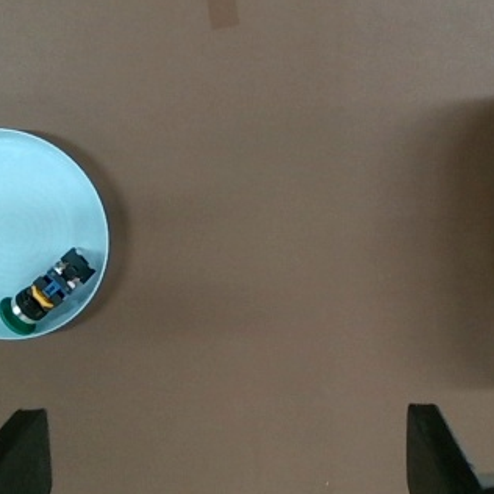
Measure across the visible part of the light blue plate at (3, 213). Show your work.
Physical size ≈ 18.3 cm
Edge pixels: (3, 130), (3, 338)
Size in the image = 338 − 130 = 208 px
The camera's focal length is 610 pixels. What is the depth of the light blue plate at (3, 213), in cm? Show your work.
Distance = focal length × physical size ÷ size in the image = 610 × 18.3 ÷ 208 = 53.7 cm
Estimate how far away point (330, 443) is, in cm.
55.2
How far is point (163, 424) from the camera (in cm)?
55.8
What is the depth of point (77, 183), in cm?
52.5
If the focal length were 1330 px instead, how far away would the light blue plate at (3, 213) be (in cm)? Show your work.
Distance = focal length × physical size ÷ size in the image = 1330 × 18.3 ÷ 208 = 117.0 cm
